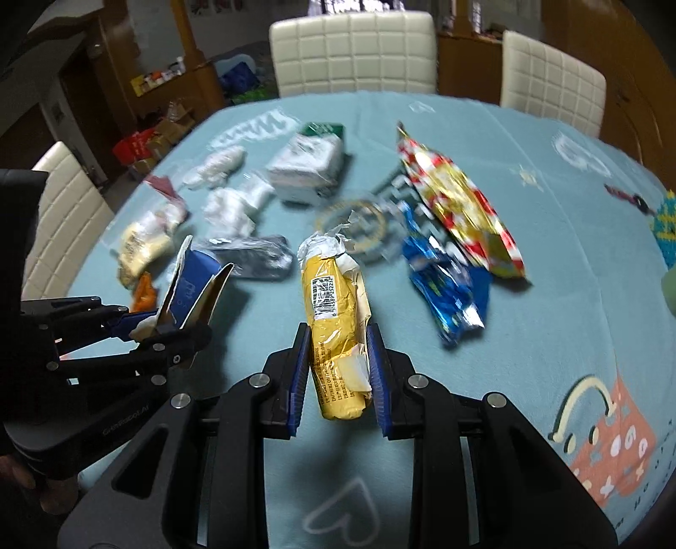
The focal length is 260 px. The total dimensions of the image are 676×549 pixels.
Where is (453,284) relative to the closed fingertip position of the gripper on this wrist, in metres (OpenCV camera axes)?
(0.069, -0.028, 0.018)

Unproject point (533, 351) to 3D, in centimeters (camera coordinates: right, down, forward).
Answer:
(13.5, 5.6, 13.6)

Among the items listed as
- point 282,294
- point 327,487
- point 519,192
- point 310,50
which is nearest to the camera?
point 327,487

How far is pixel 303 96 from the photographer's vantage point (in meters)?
0.470

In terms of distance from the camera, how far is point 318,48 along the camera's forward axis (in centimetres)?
45.1

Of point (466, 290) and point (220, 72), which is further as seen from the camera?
point (220, 72)

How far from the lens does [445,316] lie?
14.6 centimetres

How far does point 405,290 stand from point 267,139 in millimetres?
310

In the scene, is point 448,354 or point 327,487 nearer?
point 327,487

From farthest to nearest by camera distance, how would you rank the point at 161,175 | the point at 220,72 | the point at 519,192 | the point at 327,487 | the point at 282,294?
the point at 220,72, the point at 161,175, the point at 519,192, the point at 282,294, the point at 327,487

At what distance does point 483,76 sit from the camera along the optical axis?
0.452 m

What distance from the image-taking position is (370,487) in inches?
4.19

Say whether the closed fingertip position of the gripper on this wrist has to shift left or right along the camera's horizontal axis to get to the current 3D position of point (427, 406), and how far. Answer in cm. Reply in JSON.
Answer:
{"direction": "right", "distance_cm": 2.5}

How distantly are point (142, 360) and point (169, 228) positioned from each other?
0.564 ft

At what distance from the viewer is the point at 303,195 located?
9.05 inches

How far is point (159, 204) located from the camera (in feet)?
0.968

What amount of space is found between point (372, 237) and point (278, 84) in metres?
0.579

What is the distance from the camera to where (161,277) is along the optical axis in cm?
21.3

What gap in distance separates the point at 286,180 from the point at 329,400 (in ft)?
0.607

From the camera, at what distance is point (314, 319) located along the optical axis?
0.375ft

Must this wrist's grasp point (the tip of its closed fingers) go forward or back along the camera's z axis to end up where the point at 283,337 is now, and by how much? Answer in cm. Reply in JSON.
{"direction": "forward", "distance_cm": 3.8}

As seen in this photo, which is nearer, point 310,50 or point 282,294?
point 282,294

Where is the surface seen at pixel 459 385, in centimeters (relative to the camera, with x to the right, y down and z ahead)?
(7.4, 7.0, 13.5)

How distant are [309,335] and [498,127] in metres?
0.443

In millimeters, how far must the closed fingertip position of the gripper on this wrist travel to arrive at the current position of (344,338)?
22

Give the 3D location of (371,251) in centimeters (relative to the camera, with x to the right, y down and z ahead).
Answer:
(2.6, -1.5, 20.1)

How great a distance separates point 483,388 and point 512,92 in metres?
0.711
